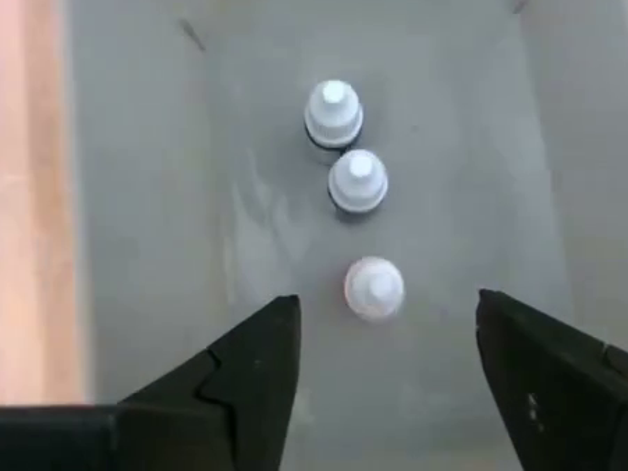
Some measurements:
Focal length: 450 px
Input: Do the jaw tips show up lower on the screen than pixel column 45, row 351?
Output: No.
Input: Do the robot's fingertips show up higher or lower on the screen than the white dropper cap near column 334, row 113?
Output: Lower.
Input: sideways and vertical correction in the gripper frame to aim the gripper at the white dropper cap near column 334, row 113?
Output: 13 millimeters left / 42 millimeters up.
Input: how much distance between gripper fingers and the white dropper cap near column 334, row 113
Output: 54 millimeters.
